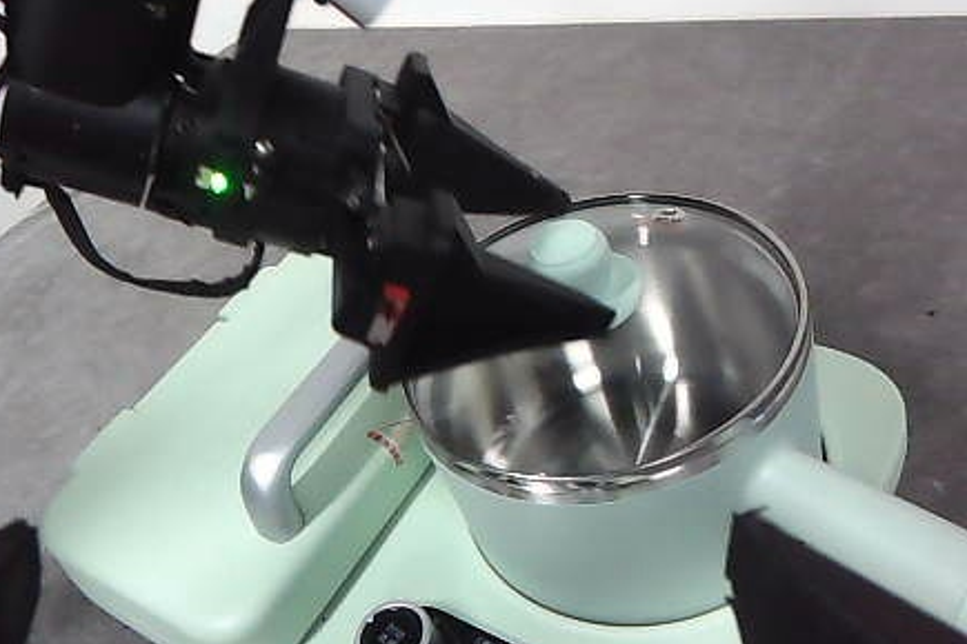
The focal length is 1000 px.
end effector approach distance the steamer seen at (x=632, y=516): 18.9 centimetres.
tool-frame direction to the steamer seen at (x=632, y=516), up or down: Down.
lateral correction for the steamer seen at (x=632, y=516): 8.5 centimetres right.
